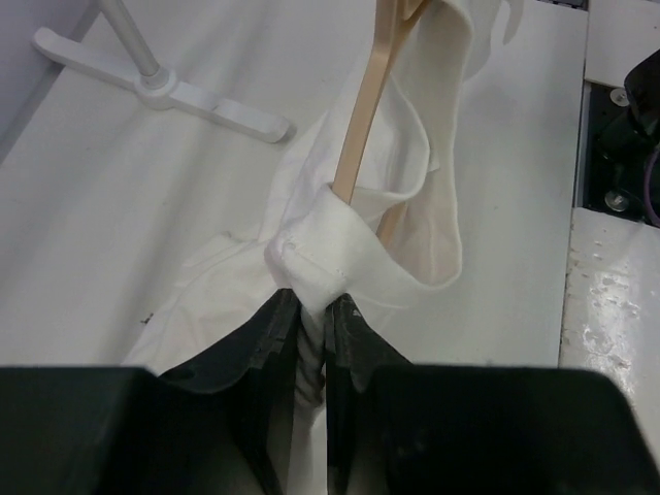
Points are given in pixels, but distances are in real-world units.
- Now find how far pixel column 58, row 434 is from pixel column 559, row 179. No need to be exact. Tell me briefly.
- Best guess: 586 millimeters.
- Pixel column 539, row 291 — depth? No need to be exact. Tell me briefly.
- I'd estimate 460 millimeters.
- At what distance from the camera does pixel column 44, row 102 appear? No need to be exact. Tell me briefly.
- The depth is 529 millimeters.
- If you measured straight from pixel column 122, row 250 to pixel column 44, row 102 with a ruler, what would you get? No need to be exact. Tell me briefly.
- About 249 millimeters.
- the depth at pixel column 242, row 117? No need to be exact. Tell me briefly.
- The camera is 507 millimeters from pixel column 242, row 117.
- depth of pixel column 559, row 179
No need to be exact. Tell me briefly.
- 510 millimeters.
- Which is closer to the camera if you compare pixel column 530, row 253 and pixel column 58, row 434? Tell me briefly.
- Pixel column 58, row 434, it seems.
